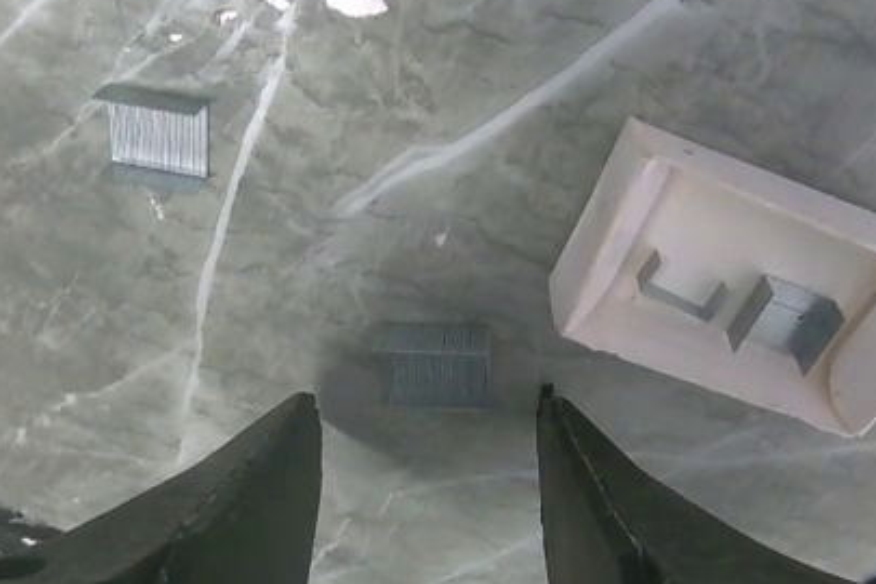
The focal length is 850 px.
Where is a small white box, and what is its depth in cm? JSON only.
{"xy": [688, 228], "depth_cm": 12.7}
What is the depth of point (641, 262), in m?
0.132
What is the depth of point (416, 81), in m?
0.118
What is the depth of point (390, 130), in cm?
12.3
